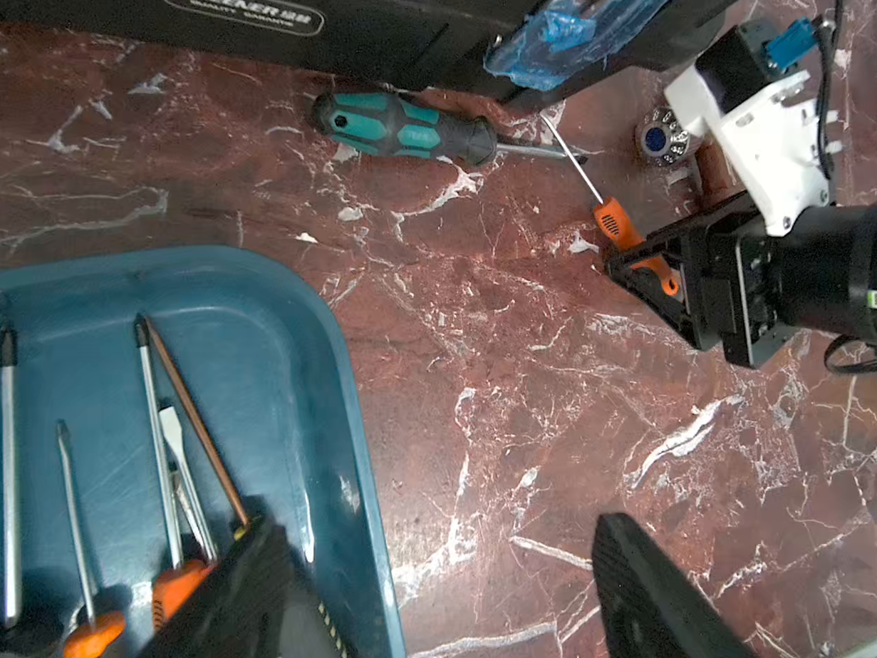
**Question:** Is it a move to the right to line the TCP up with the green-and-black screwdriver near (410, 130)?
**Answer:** No

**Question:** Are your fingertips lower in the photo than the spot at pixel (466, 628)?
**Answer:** No.

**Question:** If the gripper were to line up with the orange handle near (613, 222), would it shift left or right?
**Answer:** From what I can see, right.

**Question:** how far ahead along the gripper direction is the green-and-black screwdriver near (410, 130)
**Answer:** Roughly 18.3cm.

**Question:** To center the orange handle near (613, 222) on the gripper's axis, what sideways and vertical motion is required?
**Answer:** It's 11.7cm to the right and 3.5cm down.

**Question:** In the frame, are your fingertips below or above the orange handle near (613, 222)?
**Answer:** The fingertips appear below the orange handle near (613, 222) in the frame.

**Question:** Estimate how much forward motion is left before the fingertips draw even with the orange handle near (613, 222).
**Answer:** 23.8cm from the fingertips.

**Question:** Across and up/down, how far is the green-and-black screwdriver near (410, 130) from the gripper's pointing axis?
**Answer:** Go 1.5cm to the left and 3.4cm up.

